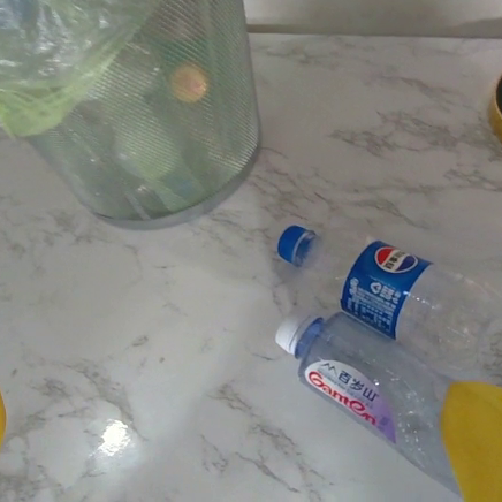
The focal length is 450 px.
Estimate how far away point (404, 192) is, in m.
0.397
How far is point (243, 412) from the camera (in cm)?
32.3
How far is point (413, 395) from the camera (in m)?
0.262
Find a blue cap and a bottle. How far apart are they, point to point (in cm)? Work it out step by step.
Blue cap: pixel (295, 242), depth ≈ 35.6 cm
Bottle: pixel (356, 369), depth ≈ 27.1 cm
Gap across the image ≈ 7.7 cm
Depth gap = 35.6 - 27.1 = 8.5 cm
Straight-line distance = √(gap across the image² + depth gap²) = √(7.7² + 8.5²) = 11.5 cm
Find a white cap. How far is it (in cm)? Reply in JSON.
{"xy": [293, 328], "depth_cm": 30.7}
